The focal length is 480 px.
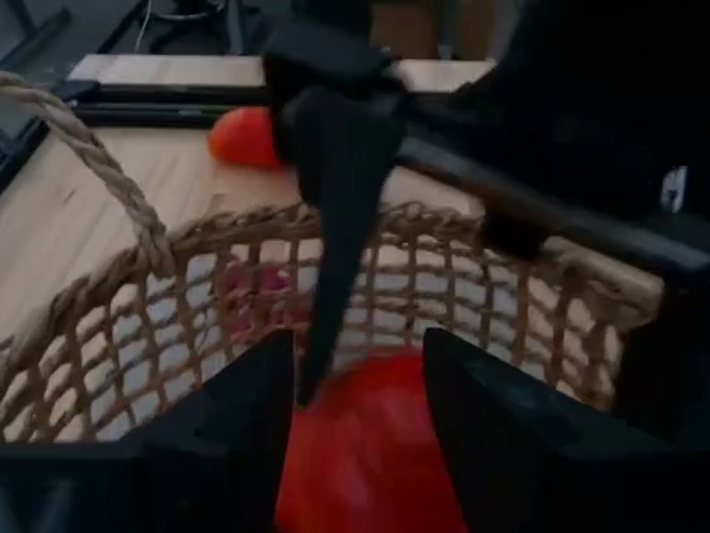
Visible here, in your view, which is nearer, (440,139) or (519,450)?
(519,450)

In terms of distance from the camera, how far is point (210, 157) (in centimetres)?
57.8

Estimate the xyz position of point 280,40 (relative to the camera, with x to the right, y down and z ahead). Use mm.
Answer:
(-21, -64, 136)

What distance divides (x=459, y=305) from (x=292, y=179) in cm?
29.9

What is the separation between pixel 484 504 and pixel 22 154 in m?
0.68

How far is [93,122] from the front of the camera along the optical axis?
0.62 m

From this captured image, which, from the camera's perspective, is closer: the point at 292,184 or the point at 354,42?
the point at 354,42

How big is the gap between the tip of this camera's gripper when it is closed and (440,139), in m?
0.07

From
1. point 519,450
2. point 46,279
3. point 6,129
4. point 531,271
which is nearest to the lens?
point 519,450

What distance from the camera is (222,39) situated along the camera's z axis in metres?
2.69

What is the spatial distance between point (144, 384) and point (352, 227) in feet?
0.76

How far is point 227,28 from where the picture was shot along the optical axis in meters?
2.74

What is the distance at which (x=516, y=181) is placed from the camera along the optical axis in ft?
0.48

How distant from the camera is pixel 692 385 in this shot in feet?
0.41

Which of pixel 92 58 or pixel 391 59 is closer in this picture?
pixel 391 59

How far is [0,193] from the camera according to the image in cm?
53.2

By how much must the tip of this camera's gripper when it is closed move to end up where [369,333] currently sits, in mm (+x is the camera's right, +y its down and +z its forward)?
(6, 27, 230)

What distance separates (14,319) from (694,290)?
502mm

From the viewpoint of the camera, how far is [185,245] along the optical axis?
0.779 ft

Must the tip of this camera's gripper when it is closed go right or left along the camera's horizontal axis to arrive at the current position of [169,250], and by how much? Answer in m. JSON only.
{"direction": "left", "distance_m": 0.094}

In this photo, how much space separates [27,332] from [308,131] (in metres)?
0.14

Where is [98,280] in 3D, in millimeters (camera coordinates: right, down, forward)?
(-117, 6, 210)

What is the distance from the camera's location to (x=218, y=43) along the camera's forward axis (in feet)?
8.73

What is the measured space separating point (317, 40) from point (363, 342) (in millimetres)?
239

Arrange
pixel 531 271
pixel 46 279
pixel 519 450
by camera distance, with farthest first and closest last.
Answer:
pixel 46 279 → pixel 531 271 → pixel 519 450

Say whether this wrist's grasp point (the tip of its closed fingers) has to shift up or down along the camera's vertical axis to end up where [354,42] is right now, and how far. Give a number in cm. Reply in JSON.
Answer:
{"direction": "up", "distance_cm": 8.6}

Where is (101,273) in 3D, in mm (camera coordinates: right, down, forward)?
(-116, 3, 212)
